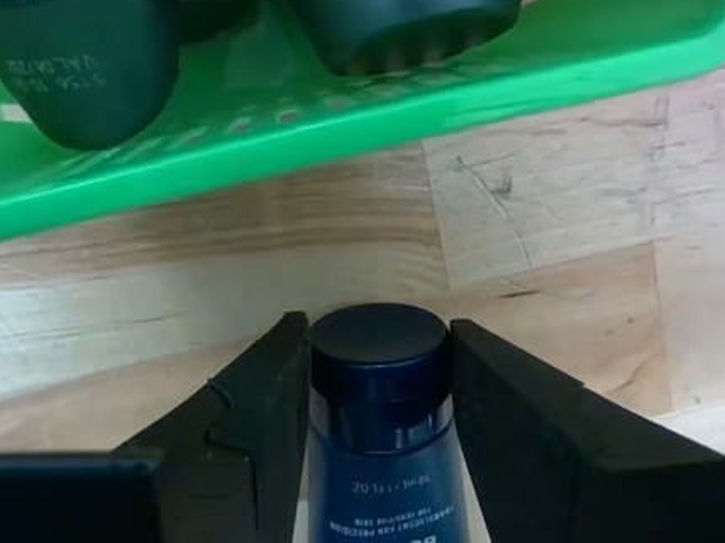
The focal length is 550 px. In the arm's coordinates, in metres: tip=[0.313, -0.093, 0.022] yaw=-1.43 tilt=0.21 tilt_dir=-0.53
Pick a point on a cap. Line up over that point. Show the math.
Cap: at (339, 427)
Spot straight below the gripper: (379, 339)
Gap right in the picture ≈ -0.009 m
Gap up in the picture ≈ -0.015 m
Picture right, in the arm's axes = (cos(yaw), sin(yaw)) = (cos(-1.43), sin(-1.43)) = (0.140, -0.990)
Picture up, in the arm's axes = (-sin(yaw), cos(yaw)) = (0.990, 0.140)
Move = gap right × picture right + gap up × picture up = -0.009 × (0.140, -0.990) + (-0.015) × (0.990, 0.140) = (-0.016, 0.007) m
Target = tip + move = (0.313, -0.093) + (-0.016, 0.007) = (0.297, -0.086) m
Distance to move = √((-0.016)² + 0.007²) = 0.017 m
Lined up already (within 0.02 m)? 0.017 < 0.02, so yes
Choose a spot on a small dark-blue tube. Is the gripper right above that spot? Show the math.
Small dark-blue tube: at (375, 476)
Spot straight below the gripper: (379, 339)
Gap right in the picture ≈ -0.003 m
Gap up in the picture ≈ -0.023 m
Picture right, in the arm's axes = (cos(yaw), sin(yaw)) = (cos(-1.43), sin(-1.43)) = (0.140, -0.990)
Picture up, in the arm's axes = (-sin(yaw), cos(yaw)) = (0.990, 0.140)
Move = gap right × picture right + gap up × picture up = -0.003 × (0.140, -0.990) + (-0.023) × (0.990, 0.140) = (-0.023, 0.000) m
Target = tip + move = (0.313, -0.093) + (-0.023, 0.000) = (0.290, -0.093) m
Distance to move = √((-0.023)² + 0.000²) = 0.023 m
Lined up (within 0.02 m)? 0.023 ≥ 0.02, so no
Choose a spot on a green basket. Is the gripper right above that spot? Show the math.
Green basket: at (207, 173)
Spot straight below the gripper: (379, 339)
Gap right in the picture ≈ -0.029 m
Gap up in the picture ≈ 0.035 m
Picture right, in the arm's axes = (cos(yaw), sin(yaw)) = (cos(-1.43), sin(-1.43)) = (0.140, -0.990)
Picture up, in the arm's axes = (-sin(yaw), cos(yaw)) = (0.990, 0.140)
Move = gap right × picture right + gap up × picture up = -0.029 × (0.140, -0.990) + 0.035 × (0.990, 0.140) = (0.031, 0.034) m
Target = tip + move = (0.313, -0.093) + (0.031, 0.034) = (0.344, -0.059) m
Distance to move = √(0.031² + 0.034²) = 0.046 m
Lined up (within 0.02 m)? 0.046 ≥ 0.02, so no
